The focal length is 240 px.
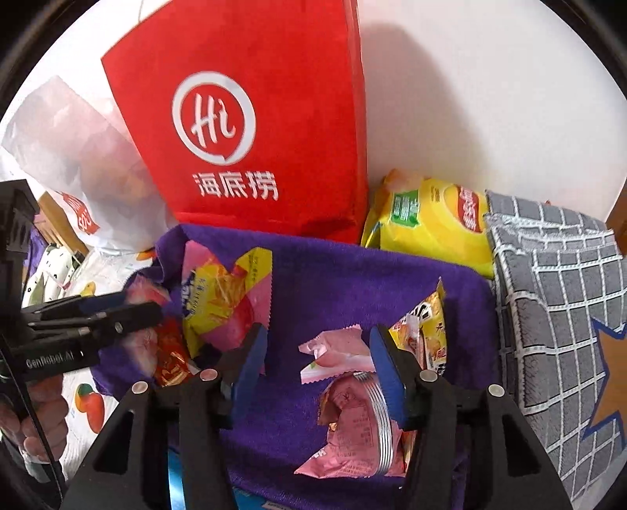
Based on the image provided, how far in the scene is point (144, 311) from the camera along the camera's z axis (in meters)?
0.132

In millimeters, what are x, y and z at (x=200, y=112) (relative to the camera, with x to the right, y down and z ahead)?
(-91, -120, 143)

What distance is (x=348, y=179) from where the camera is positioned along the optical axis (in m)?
0.167

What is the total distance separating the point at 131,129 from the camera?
0.521 ft

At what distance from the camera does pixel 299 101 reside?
0.411 ft

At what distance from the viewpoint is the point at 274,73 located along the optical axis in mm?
112

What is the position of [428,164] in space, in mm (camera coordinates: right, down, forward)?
(134, -124, 252)

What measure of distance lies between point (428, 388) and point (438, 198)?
0.206 m

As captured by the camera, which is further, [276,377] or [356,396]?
[276,377]

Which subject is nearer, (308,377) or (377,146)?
(308,377)

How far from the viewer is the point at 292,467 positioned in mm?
132

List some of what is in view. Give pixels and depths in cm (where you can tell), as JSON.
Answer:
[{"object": "red bag", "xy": [251, 118], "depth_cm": 14.3}, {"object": "pink wrapper", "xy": [337, 357], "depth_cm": 13.8}, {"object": "crumpled pink pack", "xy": [353, 432], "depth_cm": 10.6}, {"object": "yellow chip bag", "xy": [431, 224], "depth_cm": 20.7}, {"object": "grey checked cloth", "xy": [557, 290]}]

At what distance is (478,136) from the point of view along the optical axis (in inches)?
8.01

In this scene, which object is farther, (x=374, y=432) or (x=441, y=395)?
(x=374, y=432)

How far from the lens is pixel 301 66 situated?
0.345 ft

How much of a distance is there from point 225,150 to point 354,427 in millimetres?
212

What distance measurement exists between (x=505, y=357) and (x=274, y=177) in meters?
0.248

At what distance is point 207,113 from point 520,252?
0.915 feet
